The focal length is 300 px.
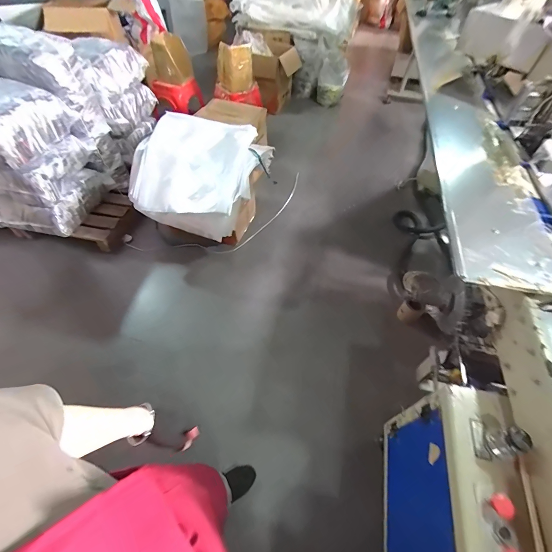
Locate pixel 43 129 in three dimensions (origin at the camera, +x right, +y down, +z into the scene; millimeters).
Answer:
(-1119, -708, 1431)

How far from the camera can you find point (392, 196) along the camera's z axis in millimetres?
2206

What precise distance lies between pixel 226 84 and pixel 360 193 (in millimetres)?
1390

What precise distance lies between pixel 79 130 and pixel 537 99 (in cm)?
217.9

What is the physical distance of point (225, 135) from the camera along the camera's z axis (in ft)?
6.06

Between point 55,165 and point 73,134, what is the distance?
0.788ft

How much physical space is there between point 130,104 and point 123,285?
1276 mm

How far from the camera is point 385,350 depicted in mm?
1687

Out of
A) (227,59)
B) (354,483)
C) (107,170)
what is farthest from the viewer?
(227,59)

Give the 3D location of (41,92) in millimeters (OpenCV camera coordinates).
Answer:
(-1133, -888, 1437)

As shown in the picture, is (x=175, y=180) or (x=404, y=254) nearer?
(x=175, y=180)

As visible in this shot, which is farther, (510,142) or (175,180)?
(175,180)

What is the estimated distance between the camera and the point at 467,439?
2.384 ft

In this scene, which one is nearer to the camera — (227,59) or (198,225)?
(198,225)

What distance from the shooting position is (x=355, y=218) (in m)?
2.28

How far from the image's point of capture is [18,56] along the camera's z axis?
133.9 cm

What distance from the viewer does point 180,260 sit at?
1.91 m

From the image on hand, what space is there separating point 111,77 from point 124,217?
871mm

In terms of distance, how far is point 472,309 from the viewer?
49.50 inches

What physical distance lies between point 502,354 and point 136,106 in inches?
101.20

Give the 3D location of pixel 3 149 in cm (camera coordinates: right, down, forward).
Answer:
(-114.3, -53.3, 124.8)

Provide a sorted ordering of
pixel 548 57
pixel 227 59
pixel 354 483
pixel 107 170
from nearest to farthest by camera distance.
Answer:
pixel 354 483
pixel 548 57
pixel 107 170
pixel 227 59

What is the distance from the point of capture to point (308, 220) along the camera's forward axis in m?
2.30
